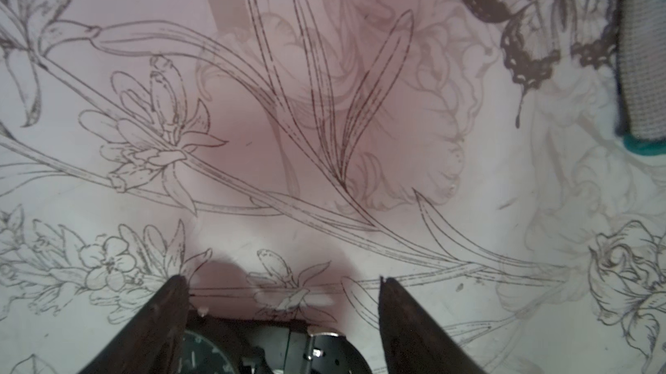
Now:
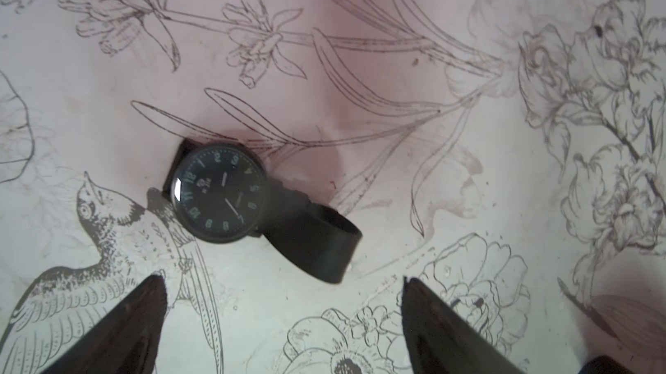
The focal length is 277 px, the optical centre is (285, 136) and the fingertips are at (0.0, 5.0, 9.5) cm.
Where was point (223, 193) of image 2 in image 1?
out of view
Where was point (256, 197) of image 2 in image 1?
out of view
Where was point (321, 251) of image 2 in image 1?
out of view
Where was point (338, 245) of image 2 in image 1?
out of view
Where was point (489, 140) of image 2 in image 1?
[552, 344]
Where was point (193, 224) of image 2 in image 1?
out of view
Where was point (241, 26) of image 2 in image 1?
[266, 289]
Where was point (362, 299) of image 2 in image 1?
out of view
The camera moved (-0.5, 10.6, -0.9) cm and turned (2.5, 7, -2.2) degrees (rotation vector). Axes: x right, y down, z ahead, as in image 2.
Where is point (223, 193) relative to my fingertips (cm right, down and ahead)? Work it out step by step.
Match in image 1: out of view, so can't triangulate
Estimated depth: about 11.0 cm
Right of the camera: about -2.5 cm
Down from the camera: about 2.1 cm
From the fingertips = (right, down, depth) - fingertips = (-2.5, 2.1, 11.0) - (0.0, 5.0, 9.5) = (-2.5, -2.9, 1.5) cm
Between the fingers? no
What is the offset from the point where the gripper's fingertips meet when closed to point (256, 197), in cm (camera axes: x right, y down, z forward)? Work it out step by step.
Match in image 1: out of view, so can't triangulate
Estimated depth: about 11.2 cm
Right of the camera: about -1.2 cm
Down from the camera: about 2.3 cm
From the fingertips = (right, down, depth) - fingertips = (-1.2, 2.3, 11.2) - (0.0, 5.0, 9.5) = (-1.2, -2.7, 1.7) cm
Between the fingers? no
